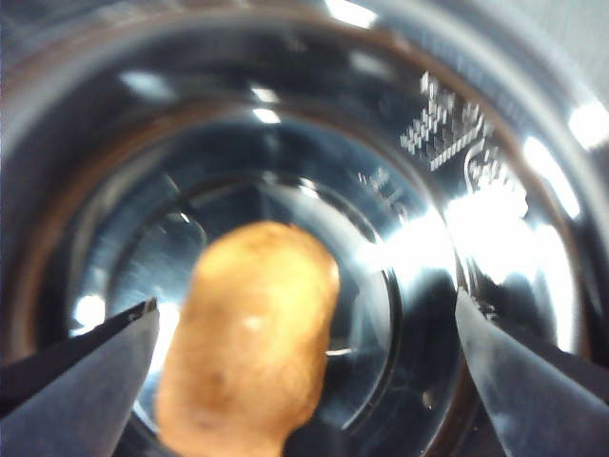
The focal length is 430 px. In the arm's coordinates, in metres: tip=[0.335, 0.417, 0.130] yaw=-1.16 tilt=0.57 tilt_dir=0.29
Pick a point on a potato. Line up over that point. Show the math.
Potato: pixel (249, 333)
Spot straight below the gripper: (308, 310)
Error right in the image ≈ -0.019 m
Error up in the image ≈ -0.008 m
Image right, in the arm's axes = (cos(yaw), sin(yaw)) = (cos(-1.16), sin(-1.16)) = (0.399, -0.917)
Image up, in the arm's axes = (-sin(yaw), cos(yaw)) = (0.917, 0.399)
Move = error right * image right + error up * image up = -0.019 * (0.399, -0.917) + (-0.008) * (0.917, 0.399) = (-0.015, 0.014) m
New position = tip + move = (0.335, 0.417) + (-0.015, 0.014) = (0.320, 0.431) m
Length of the move = sqrt((-0.015)^2 + 0.014^2) = 0.021 m
Lined up already (within 0.02 m)? 0.021 >= 0.02, so no
